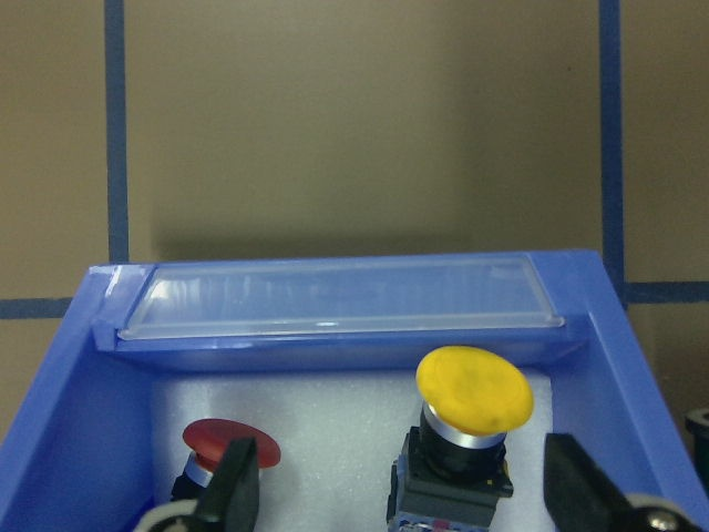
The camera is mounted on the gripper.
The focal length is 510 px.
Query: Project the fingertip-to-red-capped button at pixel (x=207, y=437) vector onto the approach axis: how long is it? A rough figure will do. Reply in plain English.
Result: That'd be 1 inch.
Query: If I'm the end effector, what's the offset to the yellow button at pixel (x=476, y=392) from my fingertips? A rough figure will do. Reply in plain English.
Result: Should be 1 inch right, 1 inch up and 0 inches forward.
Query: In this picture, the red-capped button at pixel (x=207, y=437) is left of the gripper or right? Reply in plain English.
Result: Left, as far as I can tell.
